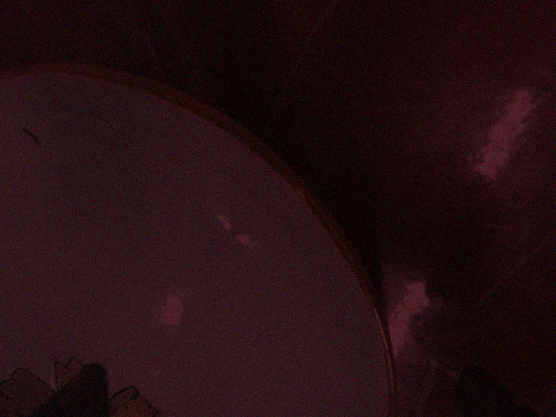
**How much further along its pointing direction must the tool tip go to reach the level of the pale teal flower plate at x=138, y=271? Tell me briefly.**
Still 4 centimeters.

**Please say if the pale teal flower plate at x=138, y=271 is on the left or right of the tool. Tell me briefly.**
That's left.

